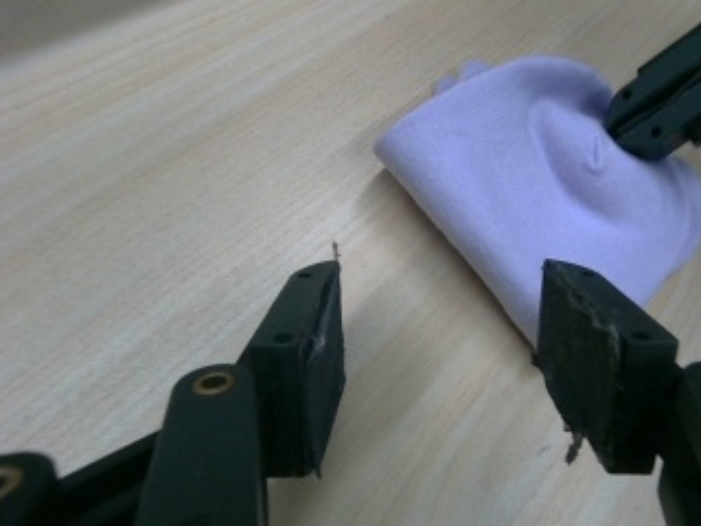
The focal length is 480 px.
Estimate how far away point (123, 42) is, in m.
0.143
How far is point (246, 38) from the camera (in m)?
0.156
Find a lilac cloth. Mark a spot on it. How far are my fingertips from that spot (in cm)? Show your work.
Where the fingertips would meet: pixel (445, 294), depth ≈ 11.4 cm
Lilac cloth: pixel (513, 169), depth ≈ 14.0 cm
Forward = object depth − fingertip depth = 14.0 − 11.4 = 2.6 cm
Right of the fingertips ≈ 2.2 cm
Down from the fingertips ≈ -3.5 cm
Total distance = √(forward² + right² + down²) = √(2.6² + 2.2² + (-3.5)²) = 4.9 cm
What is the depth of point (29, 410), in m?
0.102
